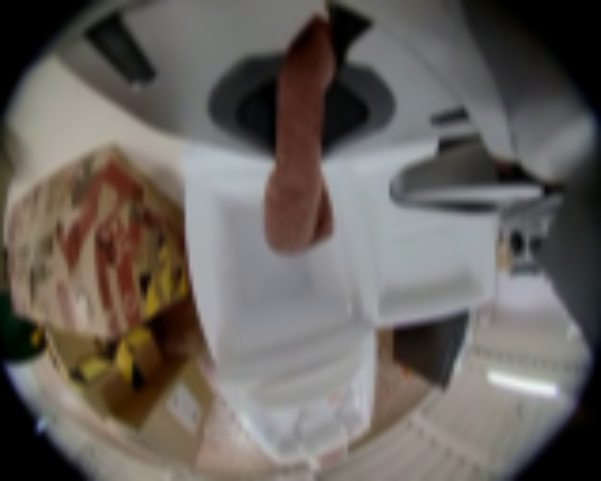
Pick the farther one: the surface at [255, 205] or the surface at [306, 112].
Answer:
The more distant is the surface at [255, 205].
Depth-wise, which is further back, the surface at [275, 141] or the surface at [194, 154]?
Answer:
Farther: the surface at [194, 154]
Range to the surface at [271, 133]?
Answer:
Close to 76 millimetres.
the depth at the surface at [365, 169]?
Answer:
Looks like 277 millimetres.
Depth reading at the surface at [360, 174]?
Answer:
The camera is 279 millimetres from the surface at [360, 174].
